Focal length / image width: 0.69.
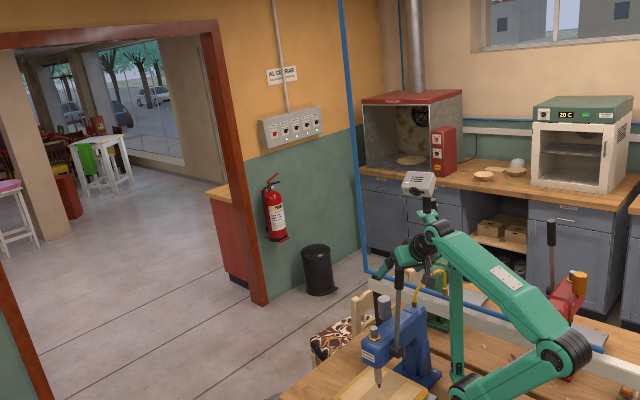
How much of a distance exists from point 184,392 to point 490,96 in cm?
310.8

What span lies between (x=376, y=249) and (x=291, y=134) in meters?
1.451

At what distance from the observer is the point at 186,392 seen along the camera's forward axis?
9.136 ft

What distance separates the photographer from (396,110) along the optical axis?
410.7 centimetres

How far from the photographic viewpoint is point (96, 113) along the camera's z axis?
10.037 metres

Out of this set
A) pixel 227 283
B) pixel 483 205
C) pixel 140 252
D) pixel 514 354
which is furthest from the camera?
pixel 140 252

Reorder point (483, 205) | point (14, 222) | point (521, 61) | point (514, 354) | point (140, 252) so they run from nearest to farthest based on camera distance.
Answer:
point (514, 354) → point (521, 61) → point (483, 205) → point (140, 252) → point (14, 222)

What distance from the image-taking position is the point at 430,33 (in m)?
3.779

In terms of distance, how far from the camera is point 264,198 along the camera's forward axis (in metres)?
3.335

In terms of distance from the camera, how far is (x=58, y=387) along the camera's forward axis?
2974 millimetres

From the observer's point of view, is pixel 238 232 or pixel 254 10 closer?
pixel 254 10

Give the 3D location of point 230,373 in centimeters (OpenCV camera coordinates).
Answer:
(-58.1, 112.7, 290.3)

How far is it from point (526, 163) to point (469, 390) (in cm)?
290.7

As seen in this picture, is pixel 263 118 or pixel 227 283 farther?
pixel 227 283

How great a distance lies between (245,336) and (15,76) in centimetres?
429.0

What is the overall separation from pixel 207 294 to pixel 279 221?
3.567 ft

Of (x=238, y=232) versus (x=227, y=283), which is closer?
(x=238, y=232)

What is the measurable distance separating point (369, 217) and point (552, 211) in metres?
1.591

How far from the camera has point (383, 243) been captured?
13.295 ft

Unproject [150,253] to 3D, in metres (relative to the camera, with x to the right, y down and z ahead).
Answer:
(-1.863, 0.588, 4.912)

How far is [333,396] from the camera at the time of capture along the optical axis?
1.450m

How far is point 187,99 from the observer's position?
6.991 metres

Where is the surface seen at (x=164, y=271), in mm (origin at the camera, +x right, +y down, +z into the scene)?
(-1547, 711, 4444)
